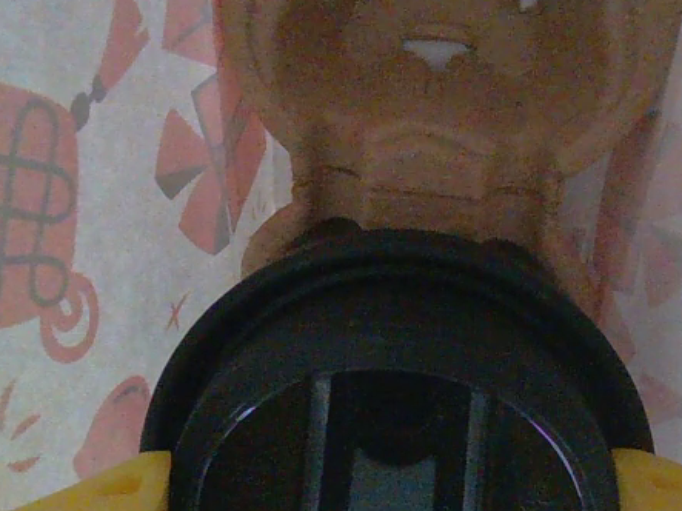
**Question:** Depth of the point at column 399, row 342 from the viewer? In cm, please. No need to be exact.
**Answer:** 7

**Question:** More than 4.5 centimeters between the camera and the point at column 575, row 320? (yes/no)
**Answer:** yes

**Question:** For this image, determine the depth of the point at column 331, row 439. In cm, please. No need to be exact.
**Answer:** 8

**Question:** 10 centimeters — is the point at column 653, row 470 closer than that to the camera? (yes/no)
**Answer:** yes

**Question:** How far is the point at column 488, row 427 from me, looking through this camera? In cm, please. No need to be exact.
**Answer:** 8

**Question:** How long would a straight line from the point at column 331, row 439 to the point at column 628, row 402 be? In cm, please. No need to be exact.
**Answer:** 4

